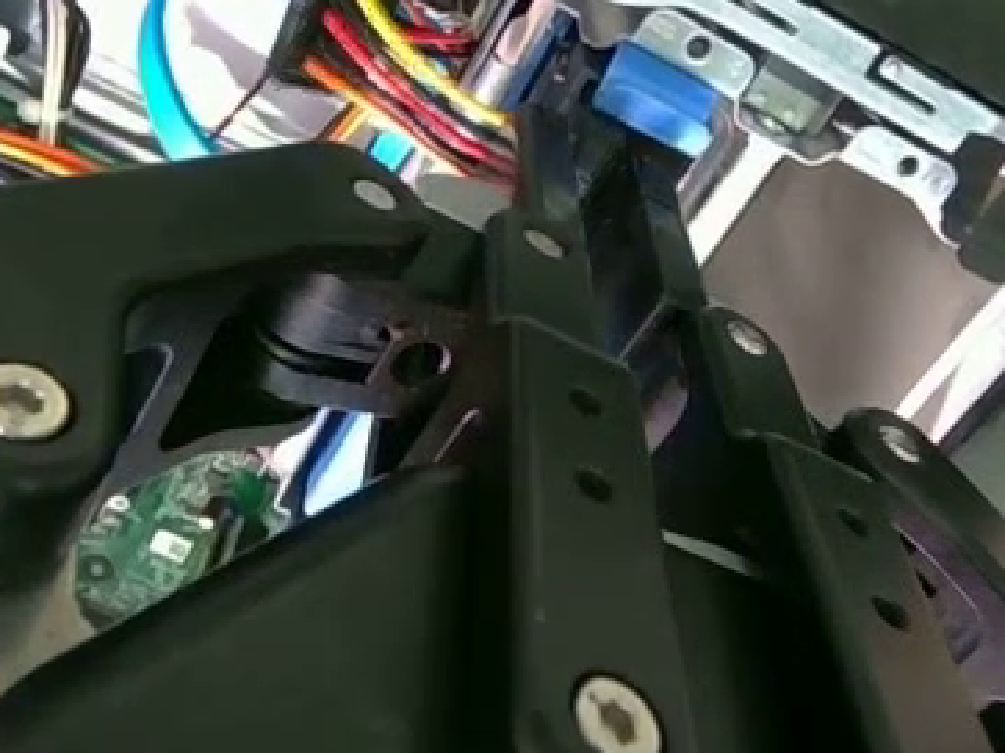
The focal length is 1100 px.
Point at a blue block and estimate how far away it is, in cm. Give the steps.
Pixel: (646, 92)
Edge pixels: (606, 71), (710, 129)
Apparent span = √((710 - 606)² + (129 - 71)²) = 119 px
Real span ≈ 1.6 cm
Depth = focal length · real span / apparent span = 1100 · 1.6 / 119 = 14.8 cm
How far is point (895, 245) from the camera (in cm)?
22.5
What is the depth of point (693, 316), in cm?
12.6
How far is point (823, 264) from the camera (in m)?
0.260
